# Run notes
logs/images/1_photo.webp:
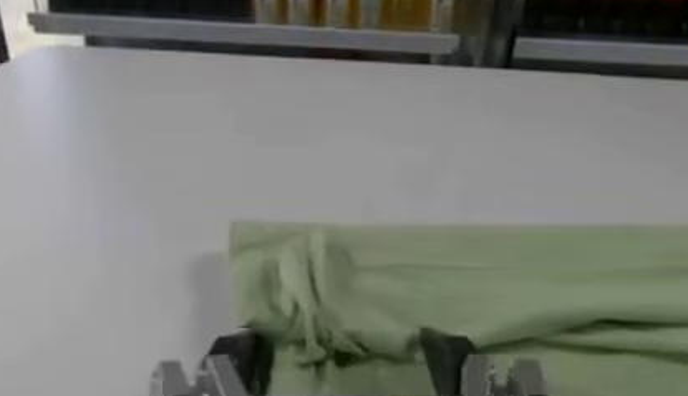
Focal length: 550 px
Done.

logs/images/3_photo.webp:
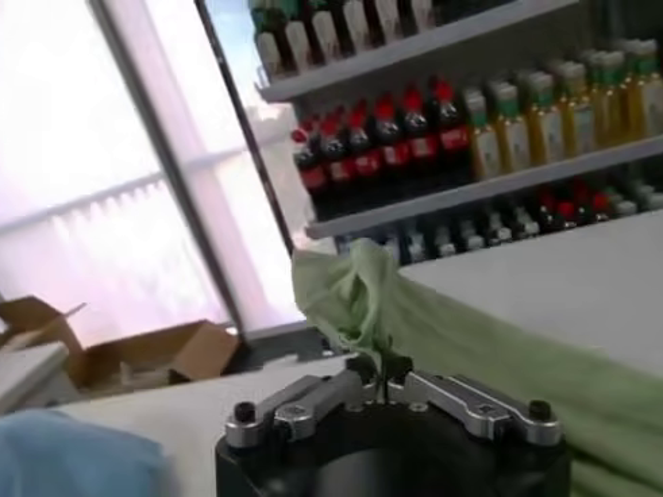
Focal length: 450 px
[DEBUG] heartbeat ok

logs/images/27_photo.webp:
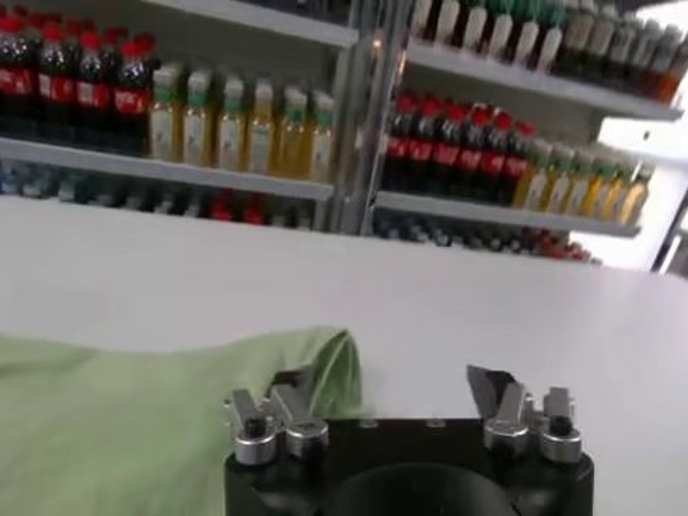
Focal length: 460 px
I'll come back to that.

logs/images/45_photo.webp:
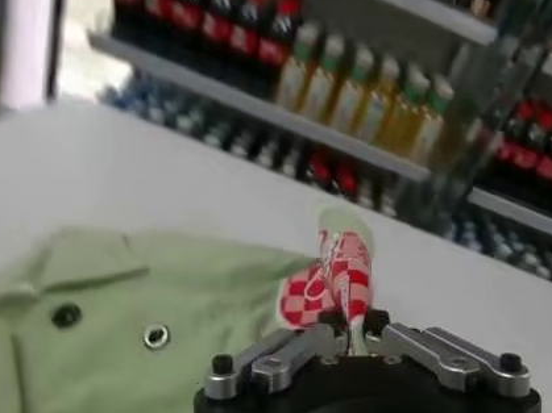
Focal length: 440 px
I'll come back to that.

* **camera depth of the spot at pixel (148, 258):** 368 millimeters.
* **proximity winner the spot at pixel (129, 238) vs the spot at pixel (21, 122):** The spot at pixel (129, 238).
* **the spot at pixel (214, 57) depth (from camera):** 1076 millimeters.
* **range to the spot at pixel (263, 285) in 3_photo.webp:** 2070 millimeters.
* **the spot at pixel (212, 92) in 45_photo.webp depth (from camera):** 1097 millimeters.
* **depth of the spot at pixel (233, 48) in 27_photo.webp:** 1304 millimeters.
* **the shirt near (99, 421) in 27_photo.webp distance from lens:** 271 millimeters.
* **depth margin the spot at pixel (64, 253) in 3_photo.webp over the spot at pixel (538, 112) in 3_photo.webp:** 1141 millimeters.
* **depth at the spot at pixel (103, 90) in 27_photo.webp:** 994 millimeters.
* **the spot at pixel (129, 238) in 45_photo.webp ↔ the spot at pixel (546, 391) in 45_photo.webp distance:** 401 millimeters.
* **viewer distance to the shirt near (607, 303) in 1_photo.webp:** 260 millimeters.
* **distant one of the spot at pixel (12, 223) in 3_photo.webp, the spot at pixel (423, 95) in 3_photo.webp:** The spot at pixel (12, 223) in 3_photo.webp.
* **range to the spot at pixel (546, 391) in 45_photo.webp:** 375 millimeters.
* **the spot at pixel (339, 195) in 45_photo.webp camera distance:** 1142 millimeters.
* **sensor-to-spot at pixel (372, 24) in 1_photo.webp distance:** 1146 millimeters.
